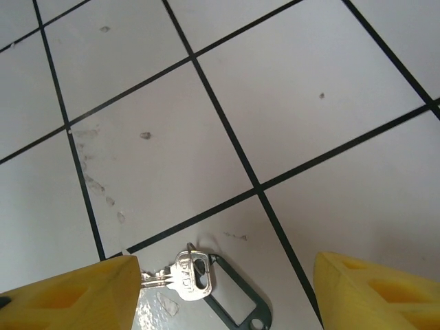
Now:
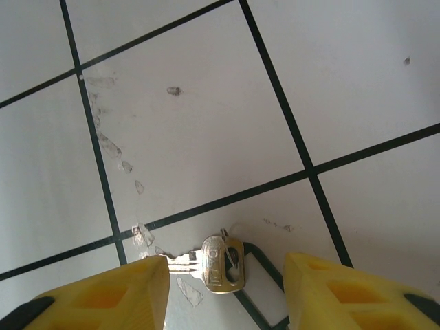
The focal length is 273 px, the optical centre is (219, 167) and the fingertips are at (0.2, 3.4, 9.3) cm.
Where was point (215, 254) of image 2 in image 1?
[186, 266]
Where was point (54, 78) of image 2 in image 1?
[47, 135]
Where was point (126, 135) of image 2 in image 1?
[109, 175]
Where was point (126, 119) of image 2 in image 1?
[108, 162]
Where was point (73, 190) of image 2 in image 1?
[65, 226]
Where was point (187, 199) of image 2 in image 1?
[161, 223]
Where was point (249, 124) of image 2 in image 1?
[207, 155]
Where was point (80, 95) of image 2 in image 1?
[69, 146]
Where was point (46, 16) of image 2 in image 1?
[40, 84]
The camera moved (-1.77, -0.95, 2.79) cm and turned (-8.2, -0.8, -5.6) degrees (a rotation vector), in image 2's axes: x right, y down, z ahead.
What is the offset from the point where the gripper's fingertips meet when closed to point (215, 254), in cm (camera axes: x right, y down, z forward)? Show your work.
In image 1: (186, 266)
Lens distortion: small
Without the rotation = (186, 266) rotated by (8.2, 0.8, 5.6) degrees = (184, 220)
Shift in y = 220 − 254 = -34 px
Pixels from centre = 220 − 167 = 53 px
Depth = (focal length × move down − pixels from centre × move ahead) / shift = (273 × (-0.95) − 53 × 2.79) / (-34) = (-259.35 − 147.87) / (-34) = -407.22 / (-34) = 12.0 cm
Right of the camera = (x − centre x) × depth / focal length = (215 − 219) × 12.0 / 273 = -0.2 cm
Down from the camera = (y − centre y) × depth / focal length = (254 − 167) × 12.0 / 273 = 3.8 cm
From the fingertips = (right, down, depth) − fingertips = (-0.2, 3.8, 12.0) − (0.2, 3.4, 9.3) = (-0.4, 0.4, 2.7) cm
Would the fingertips close on that exact spot? no
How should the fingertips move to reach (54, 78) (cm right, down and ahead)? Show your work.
In image 1: (47, 135)
Lens distortion: small
Without the rotation = (47, 135) rotated by (8.2, 0.8, 5.6) degrees = (53, 78)
Shift in x = 53 − 54 = -1 px, too small to triangulate
Depth ≈ 16.0 cm
Right of the camera ≈ -9.8 cm
Down from the camera ≈ -5.3 cm
From the fingertips = (right, down, depth) − fingertips = (-9.8, -5.3, 16.0) − (0.2, 3.4, 9.3) = (-10.0, -8.7, 6.7) cm
Would the fingertips close on that exact spot? no
